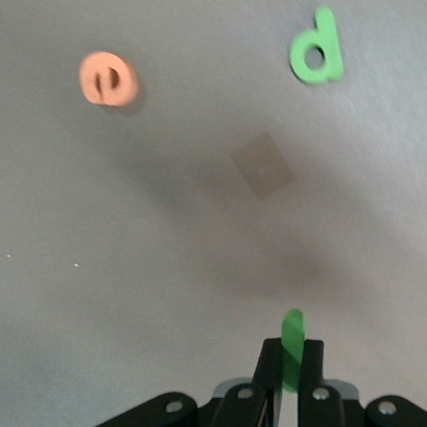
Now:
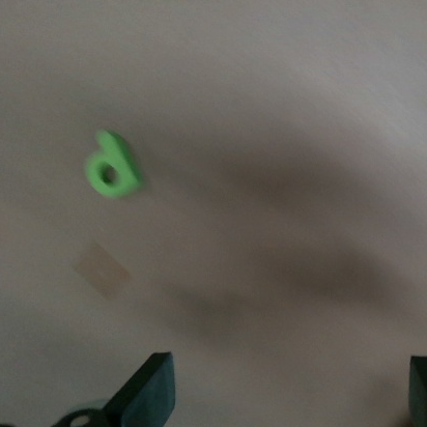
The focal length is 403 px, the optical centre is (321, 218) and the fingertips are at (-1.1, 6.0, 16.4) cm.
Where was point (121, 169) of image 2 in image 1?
[331, 52]
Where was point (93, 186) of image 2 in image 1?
[294, 67]
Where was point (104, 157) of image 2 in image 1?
[316, 36]
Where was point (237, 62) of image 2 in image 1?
out of view
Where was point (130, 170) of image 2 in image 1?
[339, 55]
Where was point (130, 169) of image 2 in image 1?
[339, 54]
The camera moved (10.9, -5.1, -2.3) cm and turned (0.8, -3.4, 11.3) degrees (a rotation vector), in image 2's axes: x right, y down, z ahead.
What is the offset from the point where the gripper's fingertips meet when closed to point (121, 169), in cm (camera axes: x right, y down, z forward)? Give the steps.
Match in image 1: (331, 52)
Lens distortion: small
Without the rotation = (331, 52) rotated by (-0.8, 3.4, -11.3) degrees = (323, 57)
Disparity in x = 323 − 121 = 202 px
Pixels from centre = 323 − 321 = 2 px
Depth = (focal length × move right − pixels from centre × move ahead) / disparity = (403 × 10.9 − 2 × (-2.3)) / 202 = (4392.7 − (-4.6)) / 202 = 4397.3 / 202 = 21.8 cm
Right of the camera = (x − centre x) × depth / focal length = (121 − 321) × 21.8 / 403 = -10.8 cm
Down from the camera = (y − centre y) × depth / focal length = (169 − 218) × 21.8 / 403 = -2.7 cm
Offset = (right, down, depth) − fingertips = (-10.8, -2.7, 21.8) − (-1.1, 6.0, 16.4) = (-9.7, -8.7, 5.4) cm
Between the fingers? no
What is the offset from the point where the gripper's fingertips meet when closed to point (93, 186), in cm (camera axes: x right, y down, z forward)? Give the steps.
Match in image 1: (294, 67)
Lens distortion: small
Without the rotation = (294, 67) rotated by (-0.8, 3.4, -11.3) degrees = (290, 80)
Disparity in x = 290 − 93 = 197 px
Pixels from centre = 290 − 321 = -31 px
Depth = (focal length × move right − pixels from centre × move ahead) / disparity = (403 × 10.9 − (-31) × (-2.3)) / 197 = (4392.7 − 71.3) / 197 = 4321.4 / 197 = 21.9 cm
Right of the camera = (x − centre x) × depth / focal length = (93 − 321) × 21.9 / 403 = -12.4 cm
Down from the camera = (y − centre y) × depth / focal length = (186 − 218) × 21.9 / 403 = -1.7 cm
Offset = (right, down, depth) − fingertips = (-12.4, -1.7, 21.9) − (-1.1, 6.0, 16.4) = (-11.3, -7.7, 5.5) cm
Between the fingers? no
